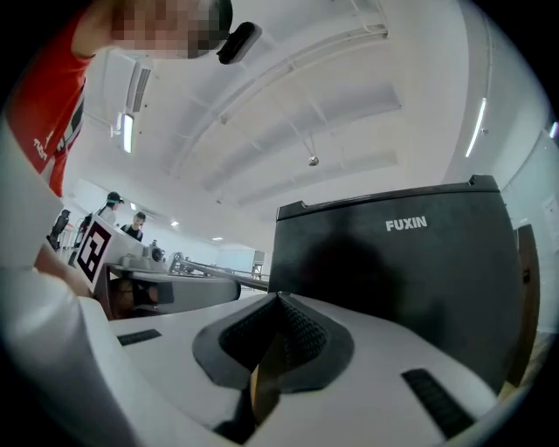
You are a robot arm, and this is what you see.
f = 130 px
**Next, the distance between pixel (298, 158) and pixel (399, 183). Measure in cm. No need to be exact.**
Straight line: 316 centimeters.

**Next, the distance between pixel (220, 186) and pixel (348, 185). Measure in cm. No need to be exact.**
Straight line: 418 centimeters.

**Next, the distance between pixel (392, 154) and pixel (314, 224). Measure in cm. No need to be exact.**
Straight line: 388 centimeters.

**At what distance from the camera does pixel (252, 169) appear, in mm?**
That's 3637 millimeters.

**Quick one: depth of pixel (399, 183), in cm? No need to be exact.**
Depth: 308 centimeters.

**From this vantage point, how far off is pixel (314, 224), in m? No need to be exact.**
Looks like 0.20 meters.

